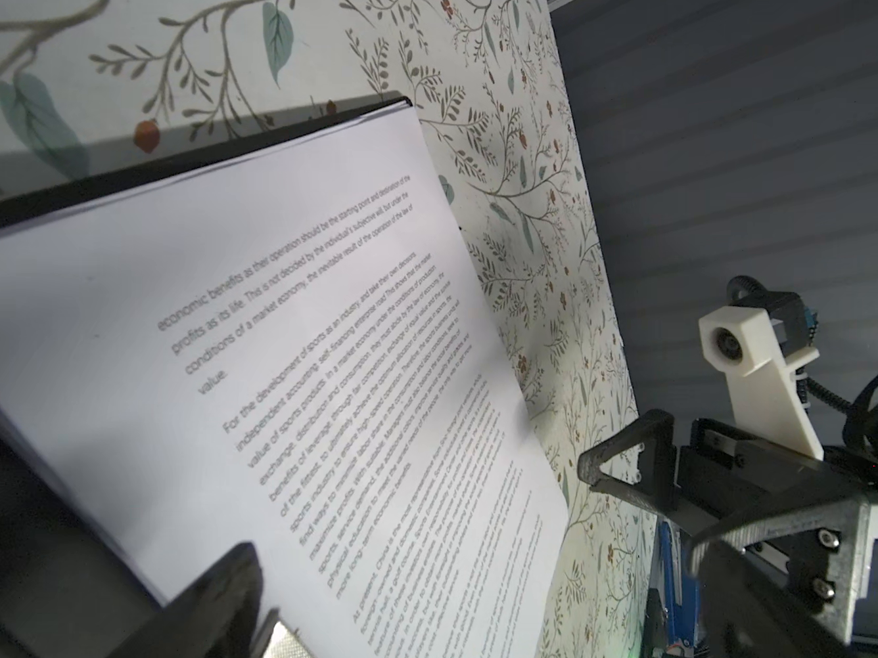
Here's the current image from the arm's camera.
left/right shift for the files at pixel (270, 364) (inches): 3 to the left
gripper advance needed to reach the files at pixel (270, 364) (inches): 3
